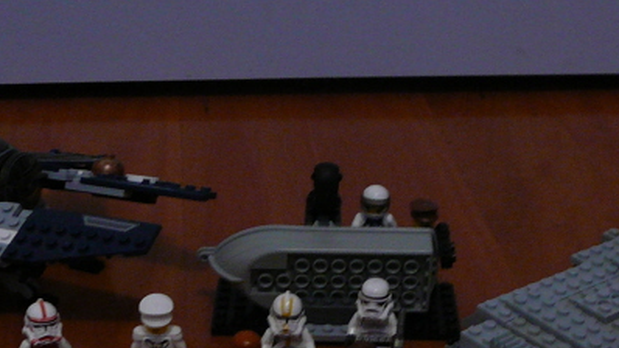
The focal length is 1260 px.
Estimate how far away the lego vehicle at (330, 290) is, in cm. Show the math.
Edge pixels: (200, 258), (455, 254)
Real span ≈ 11.8 cm
Span in pixels = √((455 − 200)² + (258 − 254)²) = 255 px
Distance = focal length × real span ÷ span in pixels = 1260 × 11.8 ÷ 255 = 58.3 cm
